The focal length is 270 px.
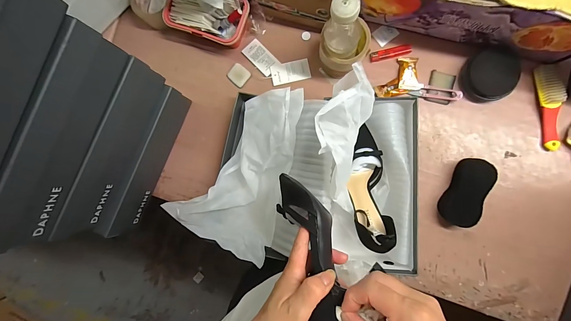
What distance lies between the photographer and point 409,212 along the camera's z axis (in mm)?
458

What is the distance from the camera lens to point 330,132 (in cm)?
38.7

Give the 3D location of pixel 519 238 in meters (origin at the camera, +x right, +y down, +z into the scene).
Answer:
(0.441, 0.147, 0.511)

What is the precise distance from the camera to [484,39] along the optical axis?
0.494 meters

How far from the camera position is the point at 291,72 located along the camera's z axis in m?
0.563

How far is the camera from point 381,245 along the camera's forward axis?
43.1cm

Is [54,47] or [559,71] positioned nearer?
[54,47]

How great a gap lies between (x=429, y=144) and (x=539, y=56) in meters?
0.234

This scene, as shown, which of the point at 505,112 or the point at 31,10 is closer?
the point at 31,10

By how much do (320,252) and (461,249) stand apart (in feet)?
1.235

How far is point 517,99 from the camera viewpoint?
511 mm

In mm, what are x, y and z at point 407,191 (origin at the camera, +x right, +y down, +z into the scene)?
(208, 53, 461)

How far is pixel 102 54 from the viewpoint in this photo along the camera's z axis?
1.157ft

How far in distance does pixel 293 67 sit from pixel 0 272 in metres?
1.649

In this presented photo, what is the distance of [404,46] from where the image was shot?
1.770ft

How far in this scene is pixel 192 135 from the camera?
23.00 inches

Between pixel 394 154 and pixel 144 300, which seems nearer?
pixel 394 154

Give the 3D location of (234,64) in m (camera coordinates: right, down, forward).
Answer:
(-0.108, -0.203, 0.573)

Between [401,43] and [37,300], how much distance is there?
1956mm

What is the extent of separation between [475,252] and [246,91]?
1.806ft

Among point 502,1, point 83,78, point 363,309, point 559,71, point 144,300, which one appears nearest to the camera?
point 363,309

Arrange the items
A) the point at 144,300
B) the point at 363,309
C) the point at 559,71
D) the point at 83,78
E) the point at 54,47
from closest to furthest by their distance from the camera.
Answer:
the point at 363,309, the point at 54,47, the point at 83,78, the point at 559,71, the point at 144,300
